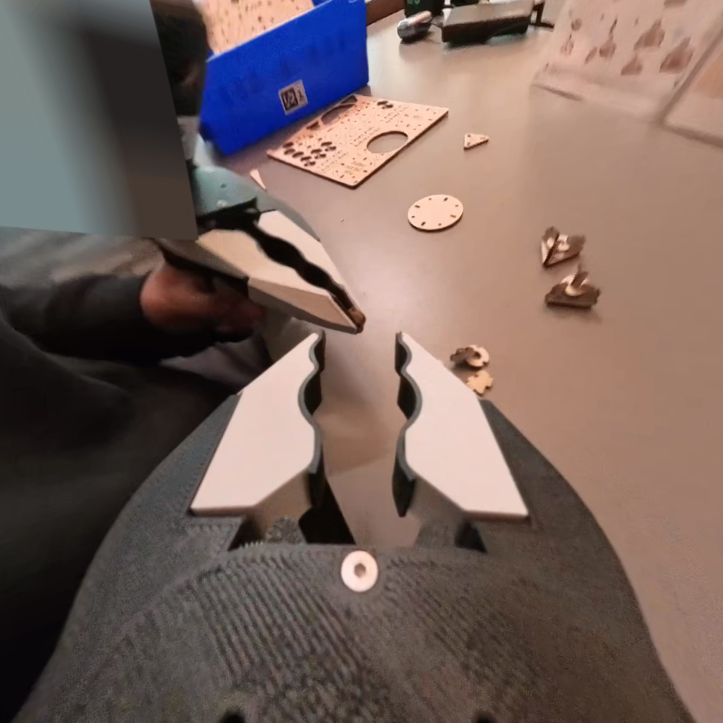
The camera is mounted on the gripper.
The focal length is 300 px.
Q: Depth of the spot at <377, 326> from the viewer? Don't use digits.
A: two hundred fifty millimetres
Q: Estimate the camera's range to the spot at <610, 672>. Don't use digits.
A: forty millimetres
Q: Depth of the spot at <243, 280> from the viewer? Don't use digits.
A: one hundred sixty-four millimetres
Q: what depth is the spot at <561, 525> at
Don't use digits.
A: sixty millimetres
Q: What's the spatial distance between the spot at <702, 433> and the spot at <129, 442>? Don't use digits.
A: three hundred fifteen millimetres
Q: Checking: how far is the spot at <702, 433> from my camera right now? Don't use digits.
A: one hundred sixty-six millimetres
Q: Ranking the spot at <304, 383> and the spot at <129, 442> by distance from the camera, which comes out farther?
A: the spot at <129, 442>
